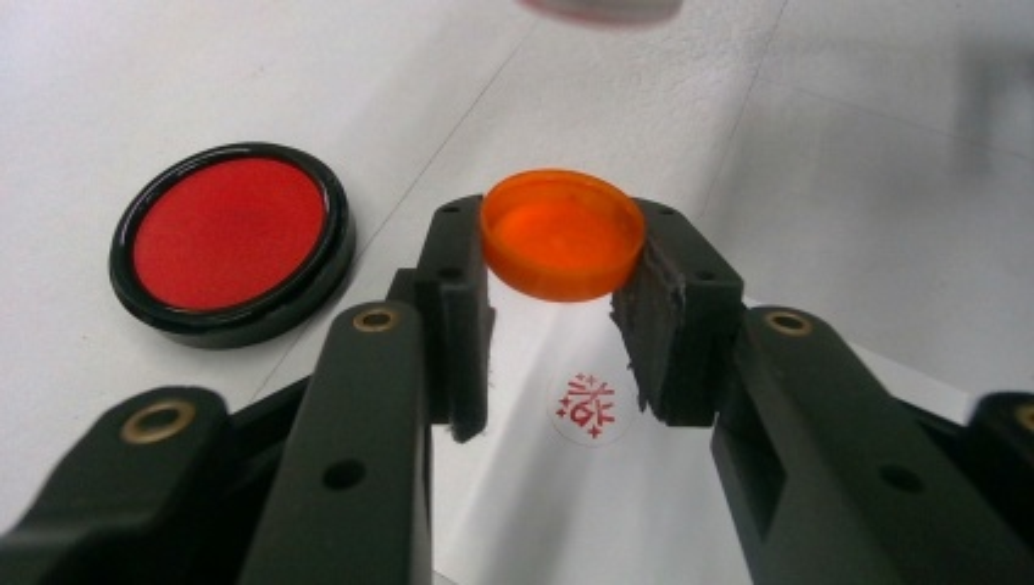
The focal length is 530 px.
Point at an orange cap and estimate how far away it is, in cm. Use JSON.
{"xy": [562, 223], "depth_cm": 8.2}
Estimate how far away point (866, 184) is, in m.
0.182
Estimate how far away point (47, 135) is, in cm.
19.3
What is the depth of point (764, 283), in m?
0.162
